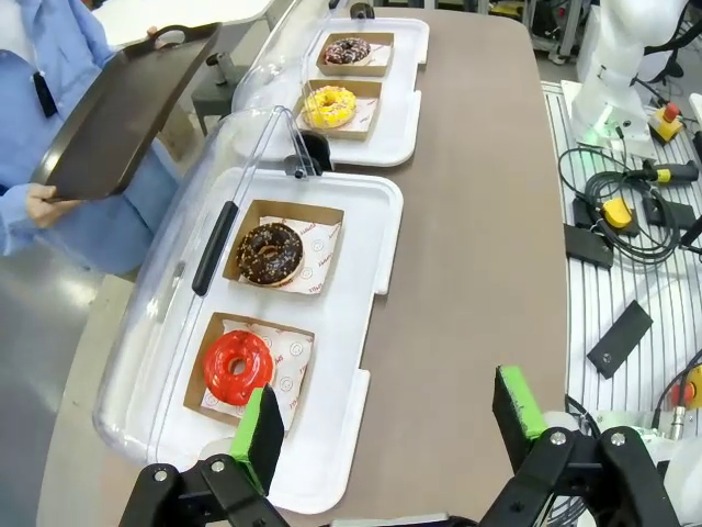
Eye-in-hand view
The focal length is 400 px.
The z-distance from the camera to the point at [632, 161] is 72.8 cm.
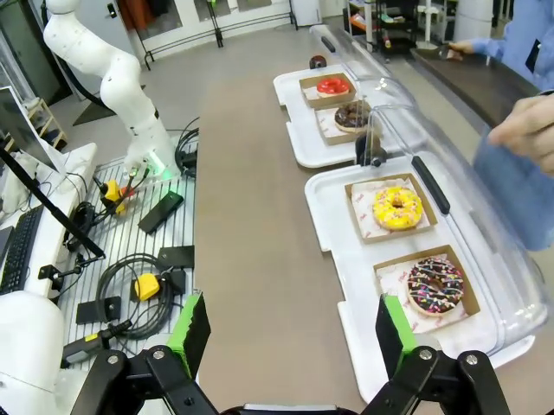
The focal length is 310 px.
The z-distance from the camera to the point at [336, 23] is 326.0 cm.
